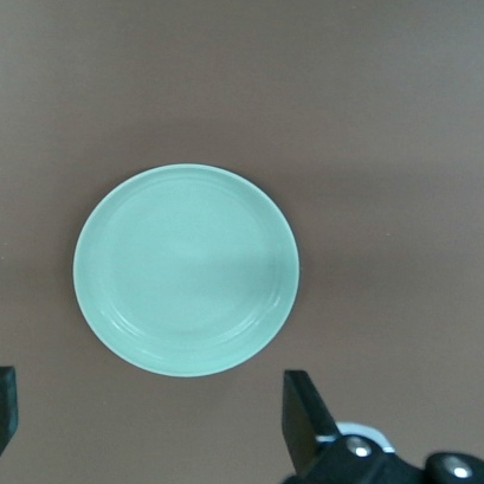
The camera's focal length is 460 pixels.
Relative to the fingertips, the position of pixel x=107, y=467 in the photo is lower.
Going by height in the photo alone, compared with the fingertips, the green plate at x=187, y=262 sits higher.
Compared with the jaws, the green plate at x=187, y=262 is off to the right.
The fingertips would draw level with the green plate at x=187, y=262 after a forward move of 26.1 cm.
